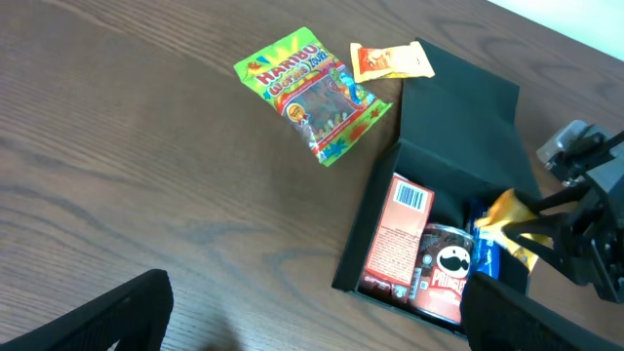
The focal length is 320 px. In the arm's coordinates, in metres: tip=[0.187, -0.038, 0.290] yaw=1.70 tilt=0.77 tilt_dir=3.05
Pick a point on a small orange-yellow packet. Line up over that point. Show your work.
Small orange-yellow packet: at (400, 61)
Going straight down, the gripper lands at: (261, 274)
Error right in the image: about 0.186 m
Error up in the image: about 0.305 m
Image right, in the arm's axes = (cos(yaw), sin(yaw)) = (cos(1.70), sin(1.70)) = (-0.129, 0.992)
Image up, in the arm's axes = (-sin(yaw), cos(yaw)) = (-0.992, -0.129)
Move = error right * image right + error up * image up = 0.186 * (-0.129, 0.992) + 0.305 * (-0.992, -0.129) = (-0.327, 0.145) m
Goal = tip + move = (0.187, -0.038) + (-0.327, 0.145) = (-0.140, 0.107) m
Length of the move = sqrt((-0.327)^2 + 0.145^2) = 0.358 m
Already lined up (within 0.02 m)? 0.358 >= 0.02, so no
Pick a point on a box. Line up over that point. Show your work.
Box: at (458, 154)
Going straight down, the gripper lands at: (261, 274)
Error right in the image: about 0.231 m
Error up in the image: about 0.145 m
Image right, in the arm's axes = (cos(yaw), sin(yaw)) = (cos(1.70), sin(1.70)) = (-0.129, 0.992)
Image up, in the arm's axes = (-sin(yaw), cos(yaw)) = (-0.992, -0.129)
Move = error right * image right + error up * image up = 0.231 * (-0.129, 0.992) + 0.145 * (-0.992, -0.129) = (-0.174, 0.210) m
Goal = tip + move = (0.187, -0.038) + (-0.174, 0.210) = (0.013, 0.172) m
Length of the move = sqrt((-0.174)^2 + 0.210^2) = 0.273 m
Already lined up (within 0.02 m)? 0.273 >= 0.02, so no
